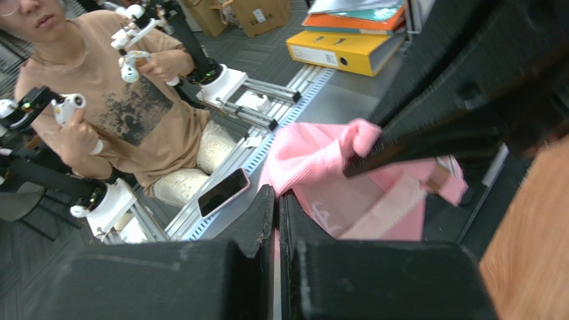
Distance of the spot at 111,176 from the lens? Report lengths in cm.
Close to 95.6 centimeters.

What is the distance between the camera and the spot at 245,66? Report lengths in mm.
Close to 2893 millimeters.

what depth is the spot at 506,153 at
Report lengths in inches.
The depth is 19.6 inches.

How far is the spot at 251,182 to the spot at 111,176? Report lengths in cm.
Around 54.1 centimeters.

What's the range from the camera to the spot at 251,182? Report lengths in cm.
Around 73.2 centimeters.

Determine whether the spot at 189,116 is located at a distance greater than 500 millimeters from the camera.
yes

